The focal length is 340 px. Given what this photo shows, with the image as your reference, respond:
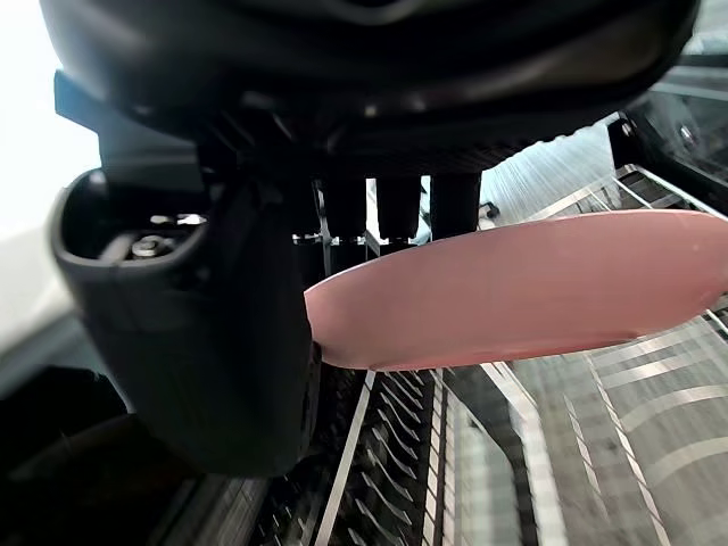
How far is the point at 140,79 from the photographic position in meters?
0.04

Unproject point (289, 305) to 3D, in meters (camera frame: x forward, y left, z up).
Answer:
(0.065, 0.015, -0.005)

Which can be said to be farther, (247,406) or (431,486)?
(431,486)

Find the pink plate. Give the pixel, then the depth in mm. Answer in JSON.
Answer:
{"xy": [535, 283], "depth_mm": 90}

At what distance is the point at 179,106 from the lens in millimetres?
46

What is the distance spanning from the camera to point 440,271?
0.09 metres

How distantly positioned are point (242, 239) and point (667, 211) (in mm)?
97

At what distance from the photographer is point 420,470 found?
38.0 centimetres

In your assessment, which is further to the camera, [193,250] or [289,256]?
[289,256]

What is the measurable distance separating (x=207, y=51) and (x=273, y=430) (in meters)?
0.06

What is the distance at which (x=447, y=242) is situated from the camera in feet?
0.29

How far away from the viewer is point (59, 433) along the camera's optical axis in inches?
5.72

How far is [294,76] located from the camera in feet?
0.15

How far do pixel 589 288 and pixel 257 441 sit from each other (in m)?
0.09

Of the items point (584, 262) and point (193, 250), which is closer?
point (193, 250)

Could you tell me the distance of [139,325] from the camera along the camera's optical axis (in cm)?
4.6

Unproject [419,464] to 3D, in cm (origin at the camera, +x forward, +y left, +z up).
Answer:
(38.5, -5.4, -20.9)

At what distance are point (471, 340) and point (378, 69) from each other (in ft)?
0.24
